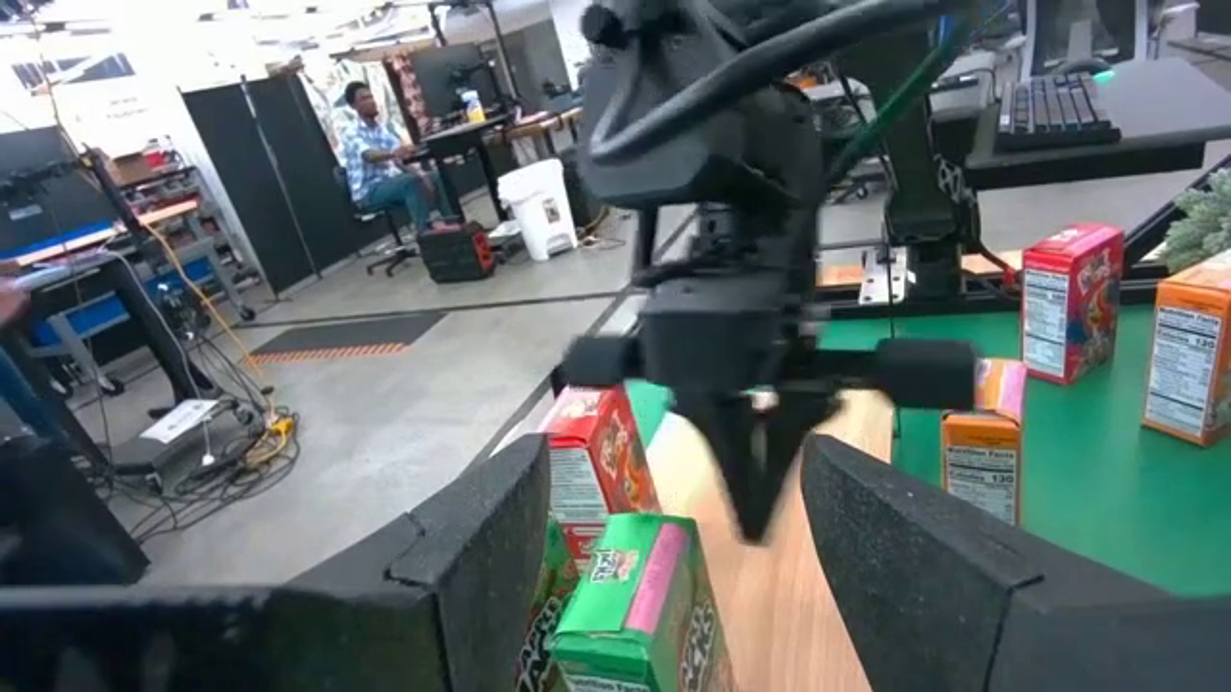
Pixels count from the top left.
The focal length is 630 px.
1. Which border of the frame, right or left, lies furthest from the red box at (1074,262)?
left
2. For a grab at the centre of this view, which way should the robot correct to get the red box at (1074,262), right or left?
right
